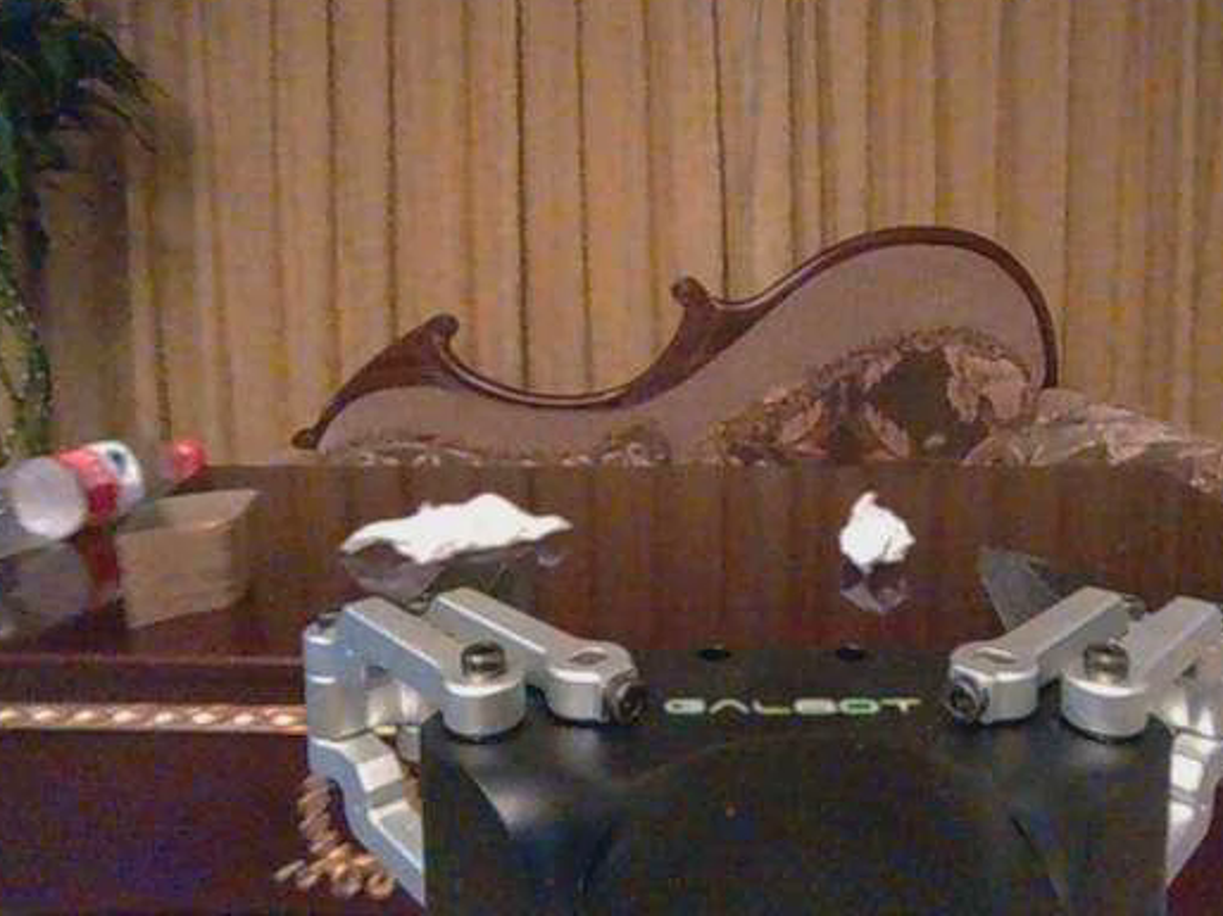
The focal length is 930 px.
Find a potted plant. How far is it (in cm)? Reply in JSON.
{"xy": [51, 77], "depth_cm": 204.2}
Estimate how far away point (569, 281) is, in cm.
261.5
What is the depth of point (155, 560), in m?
0.521
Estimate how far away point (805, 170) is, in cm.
255.0
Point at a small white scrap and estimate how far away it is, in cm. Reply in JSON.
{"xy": [436, 534], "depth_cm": 64.2}
